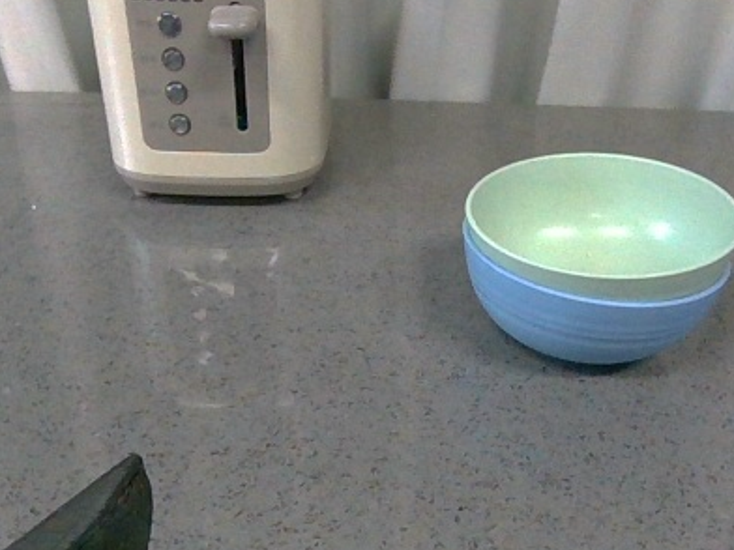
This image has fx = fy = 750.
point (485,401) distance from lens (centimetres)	34.7
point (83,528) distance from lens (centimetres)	8.1
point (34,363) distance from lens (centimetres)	36.6
